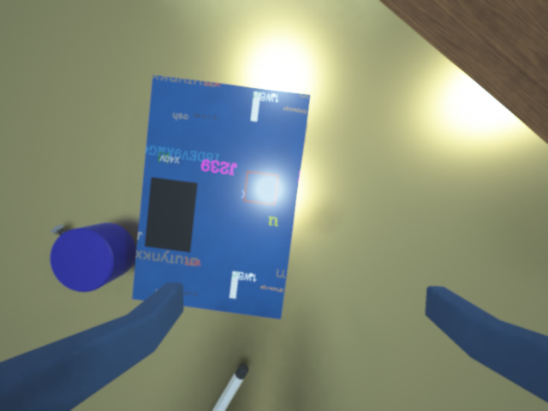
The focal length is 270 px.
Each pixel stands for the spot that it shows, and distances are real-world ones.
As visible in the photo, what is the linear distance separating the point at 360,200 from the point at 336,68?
11.2cm

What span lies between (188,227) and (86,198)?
0.11m

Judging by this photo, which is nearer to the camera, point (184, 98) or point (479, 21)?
point (184, 98)

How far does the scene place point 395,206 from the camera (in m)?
0.23

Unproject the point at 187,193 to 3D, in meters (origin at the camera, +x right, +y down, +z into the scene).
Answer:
(-0.066, -0.009, 0.206)

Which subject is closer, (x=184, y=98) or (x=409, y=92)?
(x=184, y=98)

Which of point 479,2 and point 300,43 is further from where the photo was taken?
point 479,2

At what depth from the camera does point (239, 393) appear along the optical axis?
0.25 m

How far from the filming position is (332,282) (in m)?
0.24

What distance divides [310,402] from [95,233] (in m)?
0.23

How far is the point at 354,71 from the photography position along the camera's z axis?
0.743 feet

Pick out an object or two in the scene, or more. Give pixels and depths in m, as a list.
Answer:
- cylinder (92, 256): 0.208 m
- pencil (232, 387): 0.239 m
- book (220, 193): 0.205 m
- bolt (58, 229): 0.234 m

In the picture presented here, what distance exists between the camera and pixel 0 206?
243mm

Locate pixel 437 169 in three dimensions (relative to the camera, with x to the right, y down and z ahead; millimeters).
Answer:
(137, -31, 230)

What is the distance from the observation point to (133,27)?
0.23 metres

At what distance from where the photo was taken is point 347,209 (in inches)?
9.23

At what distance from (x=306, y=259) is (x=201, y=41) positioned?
8.06 inches

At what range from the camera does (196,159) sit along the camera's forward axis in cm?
20.4
